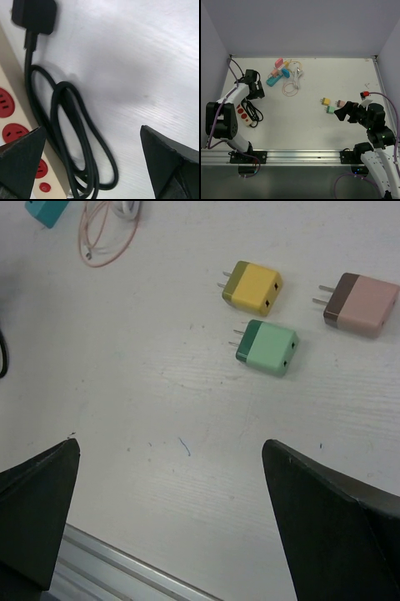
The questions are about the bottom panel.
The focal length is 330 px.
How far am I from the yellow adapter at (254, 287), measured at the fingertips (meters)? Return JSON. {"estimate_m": 0.220}
